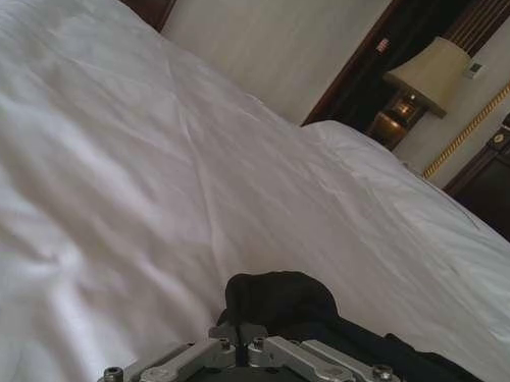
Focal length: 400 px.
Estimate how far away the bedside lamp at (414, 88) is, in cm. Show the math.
True span ≈ 32.3 cm
Opposite edges: (398, 66), (429, 110)
Span in the image = √((429 - 398)² + (110 - 66)²) = 54 px
Depth = focal length × true span / span in the image = 400 × 32.3 / 54 = 239.3 cm
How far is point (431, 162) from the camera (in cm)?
238.5
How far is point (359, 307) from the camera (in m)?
0.483
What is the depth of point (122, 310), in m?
0.237
